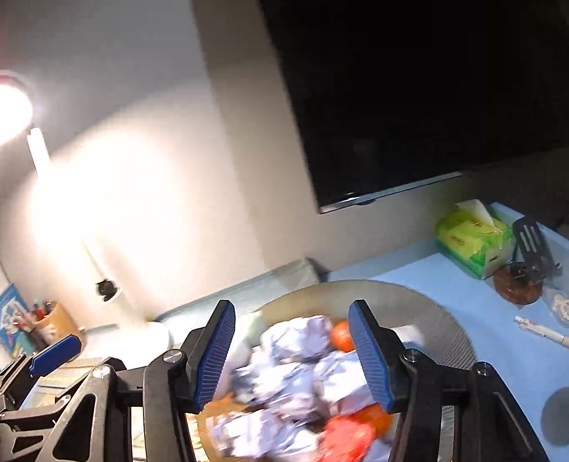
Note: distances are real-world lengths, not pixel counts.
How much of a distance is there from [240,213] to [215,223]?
4.3cm

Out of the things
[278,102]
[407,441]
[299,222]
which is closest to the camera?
[407,441]

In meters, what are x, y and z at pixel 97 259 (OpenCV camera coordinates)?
(-0.361, 0.051, 0.393)

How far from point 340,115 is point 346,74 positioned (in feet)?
0.163

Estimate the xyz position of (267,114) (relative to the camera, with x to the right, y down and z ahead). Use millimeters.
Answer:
(-24, -169, 344)

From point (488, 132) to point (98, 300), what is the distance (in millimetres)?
771

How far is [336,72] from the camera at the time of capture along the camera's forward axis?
0.763 feet

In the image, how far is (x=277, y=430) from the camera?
0.547 ft

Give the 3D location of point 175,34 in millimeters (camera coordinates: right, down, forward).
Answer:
(-164, -297, 274)

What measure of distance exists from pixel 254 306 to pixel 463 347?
33.3cm

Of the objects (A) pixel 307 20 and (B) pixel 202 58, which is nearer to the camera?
(A) pixel 307 20

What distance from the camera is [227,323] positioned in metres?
0.104

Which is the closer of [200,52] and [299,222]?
[200,52]

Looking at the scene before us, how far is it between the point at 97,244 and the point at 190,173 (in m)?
0.236

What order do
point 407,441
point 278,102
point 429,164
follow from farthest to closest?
point 278,102
point 429,164
point 407,441

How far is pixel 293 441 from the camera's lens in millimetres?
162

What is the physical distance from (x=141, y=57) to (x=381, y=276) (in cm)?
53.2

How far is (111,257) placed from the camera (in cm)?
39.6

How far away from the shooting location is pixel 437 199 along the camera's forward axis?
16.64 inches

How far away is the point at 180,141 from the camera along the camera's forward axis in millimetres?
343

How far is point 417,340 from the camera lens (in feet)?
0.690

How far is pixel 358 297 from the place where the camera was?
303 millimetres

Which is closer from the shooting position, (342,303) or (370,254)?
(342,303)
